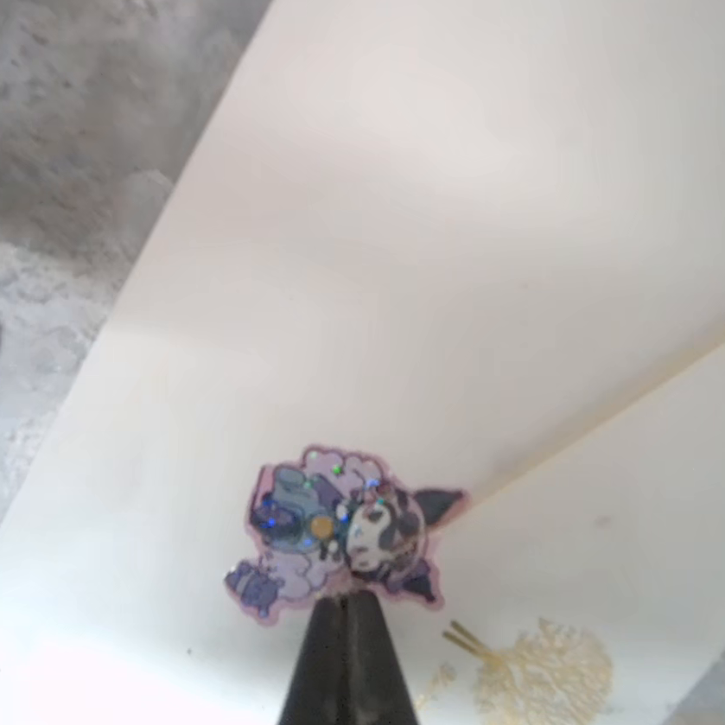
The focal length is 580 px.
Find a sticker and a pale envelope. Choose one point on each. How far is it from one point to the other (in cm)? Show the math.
Sticker: pixel (341, 526), depth ≈ 9.5 cm
Pale envelope: pixel (600, 227), depth ≈ 8.5 cm
Gap across the image ≈ 5.8 cm
Depth gap = 9.5 − 8.5 = 1.0 cm
Total distance = √(gap across the image² + depth gap²) = √(5.8² + 1.0²) = 5.9 cm
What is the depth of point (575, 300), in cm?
8.7
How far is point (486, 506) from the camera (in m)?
0.09
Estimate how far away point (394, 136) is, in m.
0.08
